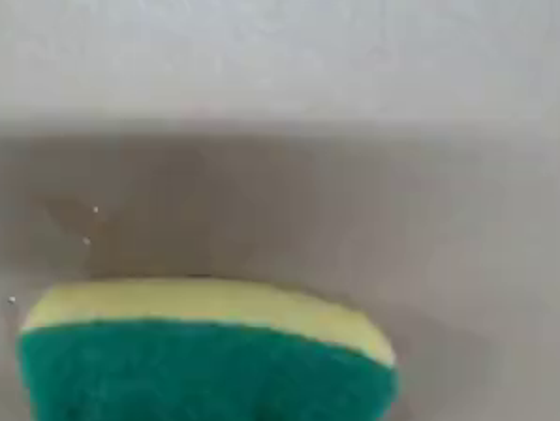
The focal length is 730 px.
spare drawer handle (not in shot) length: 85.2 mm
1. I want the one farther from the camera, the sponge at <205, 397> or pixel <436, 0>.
pixel <436, 0>
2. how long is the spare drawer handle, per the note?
85.2 mm
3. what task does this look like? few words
probably wiping or scrubbing a surface
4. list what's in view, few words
green and yellow sponge, plain greyish surface
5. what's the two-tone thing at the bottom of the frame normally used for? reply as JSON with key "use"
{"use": "scrubbing and cleaning dishes or surfaces"}
